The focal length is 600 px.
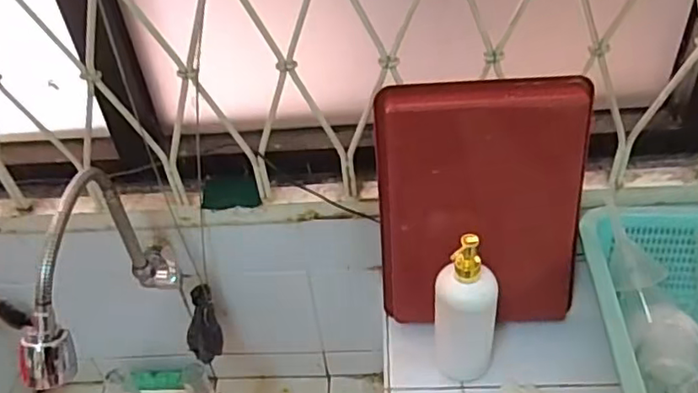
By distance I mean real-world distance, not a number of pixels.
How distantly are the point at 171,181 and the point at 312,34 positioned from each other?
0.30 metres

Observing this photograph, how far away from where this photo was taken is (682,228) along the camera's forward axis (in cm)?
70.2

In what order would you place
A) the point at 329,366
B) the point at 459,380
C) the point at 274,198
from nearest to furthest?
the point at 459,380
the point at 274,198
the point at 329,366

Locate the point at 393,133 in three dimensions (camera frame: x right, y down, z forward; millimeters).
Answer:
(48, -69, 653)

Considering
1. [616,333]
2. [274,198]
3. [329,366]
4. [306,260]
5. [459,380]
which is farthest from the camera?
[329,366]

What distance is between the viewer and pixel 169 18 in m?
0.74

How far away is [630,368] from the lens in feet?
1.90

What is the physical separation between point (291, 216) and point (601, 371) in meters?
0.43

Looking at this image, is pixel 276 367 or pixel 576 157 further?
pixel 276 367

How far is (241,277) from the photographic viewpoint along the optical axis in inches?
38.54

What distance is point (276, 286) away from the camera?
3.215 ft

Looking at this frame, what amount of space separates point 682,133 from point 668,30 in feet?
1.20

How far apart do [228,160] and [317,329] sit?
0.34m

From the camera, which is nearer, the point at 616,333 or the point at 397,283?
the point at 616,333

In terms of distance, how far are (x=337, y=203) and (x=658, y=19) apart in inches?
18.98

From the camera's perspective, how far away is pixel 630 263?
71.5 centimetres

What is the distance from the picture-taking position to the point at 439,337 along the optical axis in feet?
2.28

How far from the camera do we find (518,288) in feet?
2.51

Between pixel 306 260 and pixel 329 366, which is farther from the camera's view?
pixel 329 366

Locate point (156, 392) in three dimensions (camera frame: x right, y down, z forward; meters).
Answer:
(-0.314, 0.319, 0.973)

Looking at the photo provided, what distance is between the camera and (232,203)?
0.79 metres

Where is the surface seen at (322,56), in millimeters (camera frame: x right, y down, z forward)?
(-40, -209, 889)
